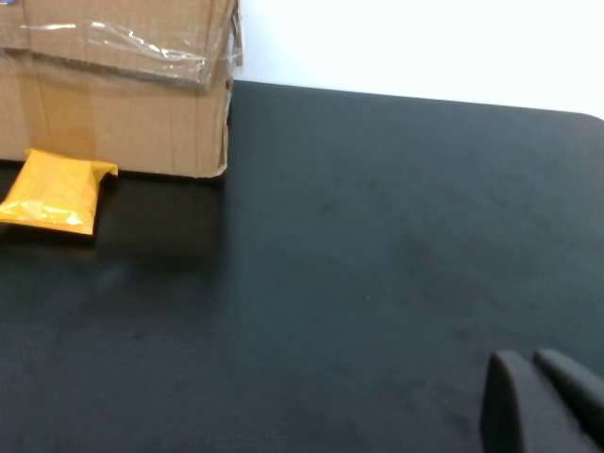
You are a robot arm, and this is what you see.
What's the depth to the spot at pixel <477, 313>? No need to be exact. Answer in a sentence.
It's roughly 16 inches from the lens.

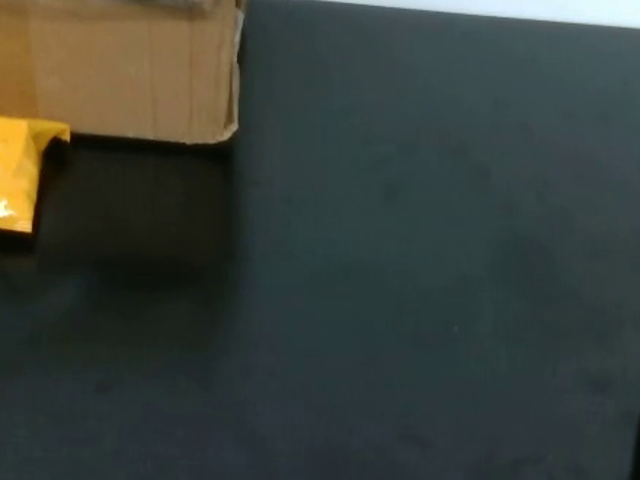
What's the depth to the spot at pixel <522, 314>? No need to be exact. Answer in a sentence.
It's roughly 16 inches from the lens.

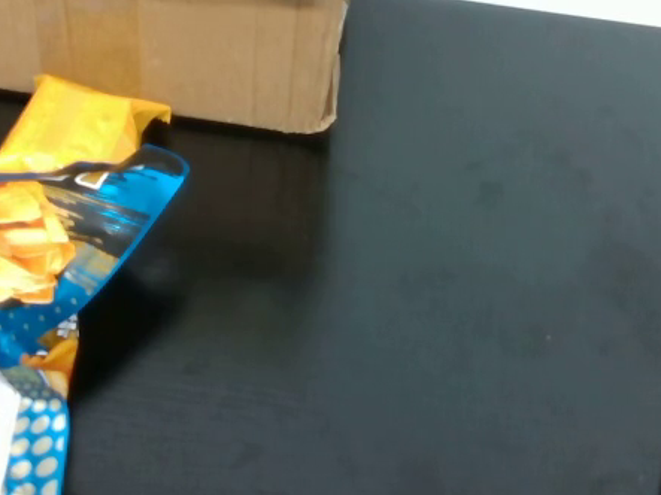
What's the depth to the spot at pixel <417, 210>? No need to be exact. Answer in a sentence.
It's roughly 18 inches from the lens.

